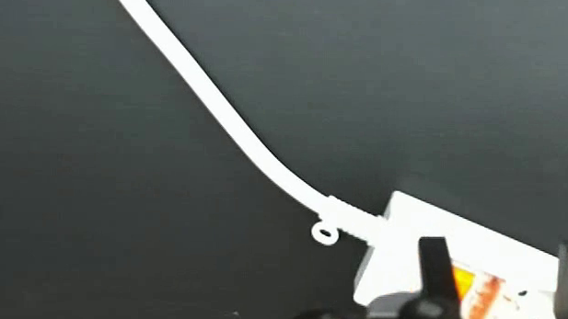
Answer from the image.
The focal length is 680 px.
(1) Does the camera see the point at (157, 290) at a greater distance than the point at (499, 37)? Write 1 for yes and 0 for no.
Solution: 1
(2) How far apart are the point at (31, 291) and the point at (528, 187) in real space, point to point?
Solution: 0.272 m.
(3) Checking: how far is the point at (168, 169) from my camera right now?
Solution: 0.356 m.
(4) Estimate the distance from the camera to the point at (271, 186).
Solution: 0.349 m.
(5) What distance is the point at (461, 7) from the camera at?
Solution: 0.310 m.
(6) Find the real distance, not the image one, between the point at (499, 37) and the point at (461, 7).
Solution: 0.022 m.
(7) Is it more than 0.6 m from the camera to the point at (31, 291)? Write 1 for yes and 0 for no.
Solution: 0
